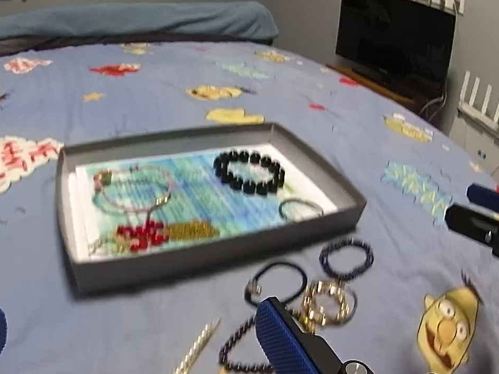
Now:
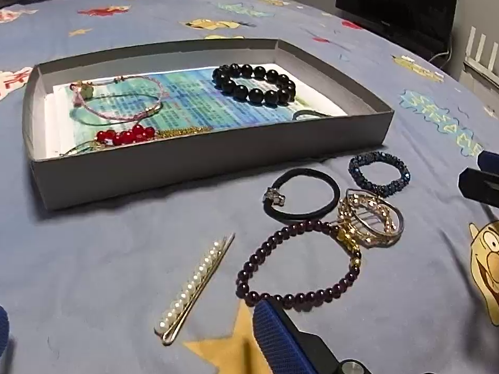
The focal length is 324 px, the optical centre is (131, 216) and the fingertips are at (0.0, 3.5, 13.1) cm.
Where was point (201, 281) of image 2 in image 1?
[194, 354]
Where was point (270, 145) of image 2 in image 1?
[255, 243]
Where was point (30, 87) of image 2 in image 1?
[58, 173]
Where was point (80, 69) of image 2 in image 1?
[100, 152]
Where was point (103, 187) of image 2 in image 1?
[124, 279]
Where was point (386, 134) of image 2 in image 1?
[359, 219]
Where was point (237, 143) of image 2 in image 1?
[229, 245]
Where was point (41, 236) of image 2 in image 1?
[77, 316]
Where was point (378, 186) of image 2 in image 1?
[342, 272]
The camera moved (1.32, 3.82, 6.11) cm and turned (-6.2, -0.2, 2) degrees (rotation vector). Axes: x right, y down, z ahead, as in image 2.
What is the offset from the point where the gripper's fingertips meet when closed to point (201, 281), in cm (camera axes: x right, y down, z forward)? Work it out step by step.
Match in image 1: (194, 354)
Lens distortion: too large to triangulate
Depth by eye ~ 14.2 cm
Right of the camera ~ 3.1 cm
Down from the camera ~ 3.0 cm
From the fingertips = (right, down, depth) - fingertips = (3.1, 3.0, 14.2) - (0.0, 3.5, 13.1) = (3.1, -0.5, 1.1) cm
If I closed now, would that point be between the fingertips? maybe
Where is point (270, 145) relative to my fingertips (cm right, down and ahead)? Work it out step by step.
Match in image 1: (255, 243)
Lens distortion: too large to triangulate
Depth by eye ~ 19.1 cm
Right of the camera ~ 8.9 cm
Down from the camera ~ -4.5 cm
From the fingertips = (right, down, depth) - fingertips = (8.9, -4.5, 19.1) - (0.0, 3.5, 13.1) = (8.9, -8.0, 6.0) cm
If I closed now, would that point be between the fingertips? no
